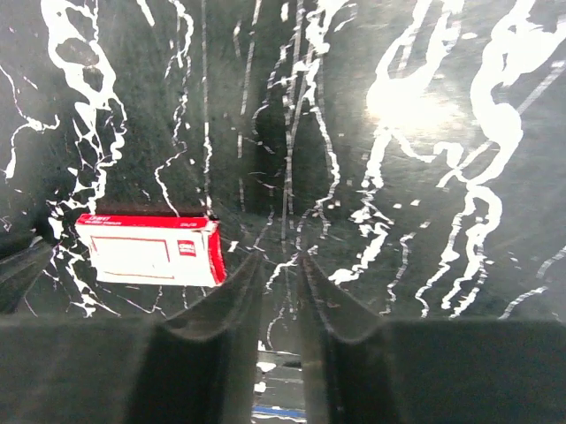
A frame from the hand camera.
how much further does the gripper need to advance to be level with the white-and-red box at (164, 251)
2.0 cm
